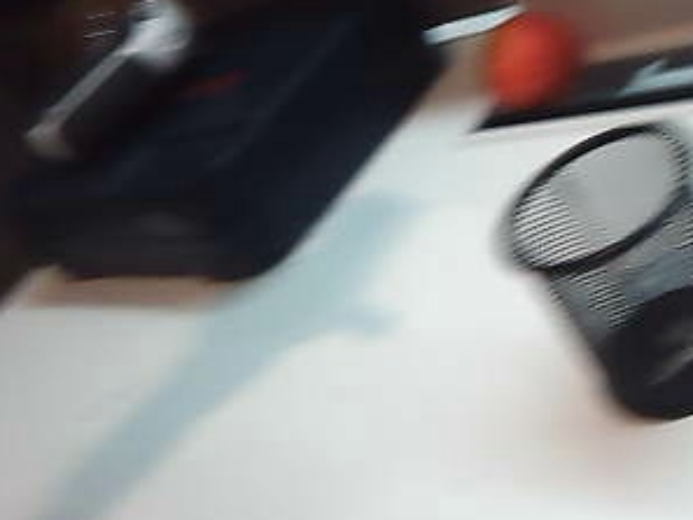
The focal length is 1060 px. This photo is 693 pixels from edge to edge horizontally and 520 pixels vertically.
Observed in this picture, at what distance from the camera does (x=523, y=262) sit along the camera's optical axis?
43.3 cm

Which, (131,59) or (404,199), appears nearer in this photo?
(404,199)

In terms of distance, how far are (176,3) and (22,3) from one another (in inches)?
24.36

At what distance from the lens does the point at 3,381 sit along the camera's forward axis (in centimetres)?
95.3

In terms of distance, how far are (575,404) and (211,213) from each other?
363 millimetres

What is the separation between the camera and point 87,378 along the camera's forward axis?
85.4cm

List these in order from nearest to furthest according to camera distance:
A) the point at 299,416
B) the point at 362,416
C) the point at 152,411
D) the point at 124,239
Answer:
1. the point at 362,416
2. the point at 299,416
3. the point at 152,411
4. the point at 124,239

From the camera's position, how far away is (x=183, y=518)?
2.053 ft

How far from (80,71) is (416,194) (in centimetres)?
36.1

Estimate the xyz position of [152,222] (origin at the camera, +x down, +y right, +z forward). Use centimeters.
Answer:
(-2.7, -14.2, 81.8)

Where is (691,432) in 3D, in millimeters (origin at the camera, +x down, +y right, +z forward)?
(74, 147, 438)

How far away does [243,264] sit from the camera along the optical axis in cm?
80.5

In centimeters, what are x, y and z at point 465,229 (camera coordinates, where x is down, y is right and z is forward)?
(-2.0, 7.6, 67.8)

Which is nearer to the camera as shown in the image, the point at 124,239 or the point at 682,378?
the point at 682,378

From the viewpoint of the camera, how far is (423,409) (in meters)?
0.566

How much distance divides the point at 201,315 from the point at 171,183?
0.337 feet

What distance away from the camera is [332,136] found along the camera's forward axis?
824 millimetres

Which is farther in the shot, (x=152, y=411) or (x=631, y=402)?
(x=152, y=411)

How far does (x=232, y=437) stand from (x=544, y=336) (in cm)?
21.7

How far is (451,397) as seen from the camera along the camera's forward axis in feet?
1.832

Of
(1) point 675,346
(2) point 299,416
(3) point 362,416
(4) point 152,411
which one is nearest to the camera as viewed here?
(1) point 675,346

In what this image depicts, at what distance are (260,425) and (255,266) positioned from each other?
182mm

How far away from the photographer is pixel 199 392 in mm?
730
